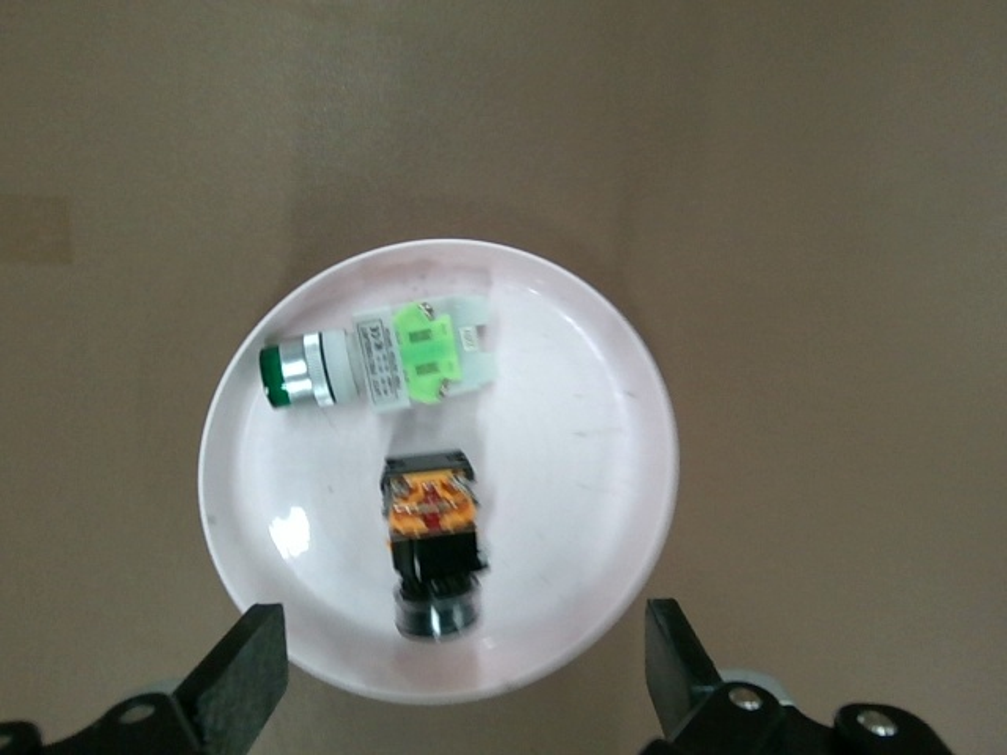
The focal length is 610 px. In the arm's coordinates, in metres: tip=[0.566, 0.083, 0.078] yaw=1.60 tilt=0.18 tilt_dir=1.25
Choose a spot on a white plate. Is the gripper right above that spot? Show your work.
White plate: at (568, 439)
Going straight down, the gripper lands at: (450, 521)
Error right in the picture ~ 0.052 m
Error up in the picture ~ 0.024 m
Picture right, in the arm's axes = (cos(yaw), sin(yaw)) = (cos(1.60), sin(1.60)) = (-0.029, 1.000)
Picture up, in the arm's axes = (-sin(yaw), cos(yaw)) = (-1.000, -0.029)
Move = error right * picture right + error up * picture up = 0.052 * (-0.029, 1.000) + 0.024 * (-1.000, -0.029) = (-0.026, 0.051) m
Goal = tip + move = (0.566, 0.083) + (-0.026, 0.051) = (0.540, 0.134) m
Distance to move = sqrt((-0.026)**2 + 0.051**2) = 0.057 m
Lined up (within 0.02 m)? 0.057 >= 0.02, so no
